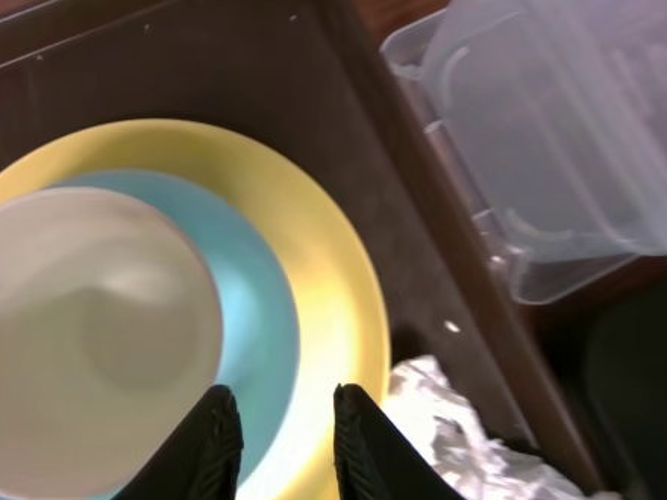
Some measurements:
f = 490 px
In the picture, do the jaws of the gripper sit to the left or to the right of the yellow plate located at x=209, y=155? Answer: right
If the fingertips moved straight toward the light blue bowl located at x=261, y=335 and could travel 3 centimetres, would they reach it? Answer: No.
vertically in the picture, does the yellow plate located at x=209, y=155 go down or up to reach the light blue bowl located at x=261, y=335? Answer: down
